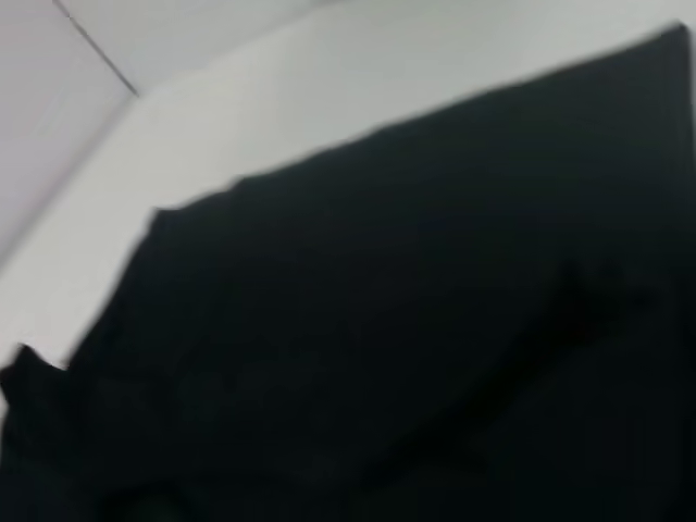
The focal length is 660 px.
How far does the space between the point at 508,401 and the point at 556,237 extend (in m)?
0.109

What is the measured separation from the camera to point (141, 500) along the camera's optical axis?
16.30 inches

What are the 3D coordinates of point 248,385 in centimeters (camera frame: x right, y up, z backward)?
(-7.0, -8.2, -43.8)

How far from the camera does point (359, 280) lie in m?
0.453

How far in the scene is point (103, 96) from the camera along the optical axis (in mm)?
1047

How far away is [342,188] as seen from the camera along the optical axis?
55.0cm

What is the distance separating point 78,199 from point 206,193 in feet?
1.009

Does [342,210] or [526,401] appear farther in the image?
[342,210]

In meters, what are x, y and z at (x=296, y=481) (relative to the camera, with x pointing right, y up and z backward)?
(-0.031, -0.119, -0.359)

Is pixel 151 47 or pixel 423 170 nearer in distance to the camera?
pixel 423 170

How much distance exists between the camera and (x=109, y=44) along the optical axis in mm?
1026

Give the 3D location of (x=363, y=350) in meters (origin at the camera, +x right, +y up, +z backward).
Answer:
(0.006, -0.054, -0.402)

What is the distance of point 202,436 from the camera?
42.7 cm

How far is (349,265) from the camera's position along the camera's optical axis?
47.0cm

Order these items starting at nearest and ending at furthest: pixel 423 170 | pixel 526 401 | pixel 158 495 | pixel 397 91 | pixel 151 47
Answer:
1. pixel 526 401
2. pixel 158 495
3. pixel 423 170
4. pixel 397 91
5. pixel 151 47

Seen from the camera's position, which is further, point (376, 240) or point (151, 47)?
point (151, 47)

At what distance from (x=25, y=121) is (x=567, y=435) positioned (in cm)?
89.6

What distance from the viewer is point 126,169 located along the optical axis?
89.5 centimetres

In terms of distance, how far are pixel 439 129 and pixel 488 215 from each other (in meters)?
0.127

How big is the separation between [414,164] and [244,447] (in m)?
0.247

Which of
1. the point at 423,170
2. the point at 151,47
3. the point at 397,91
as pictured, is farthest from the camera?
the point at 151,47

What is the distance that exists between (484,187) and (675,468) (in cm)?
23.1

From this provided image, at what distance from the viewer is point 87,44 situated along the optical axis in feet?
3.357
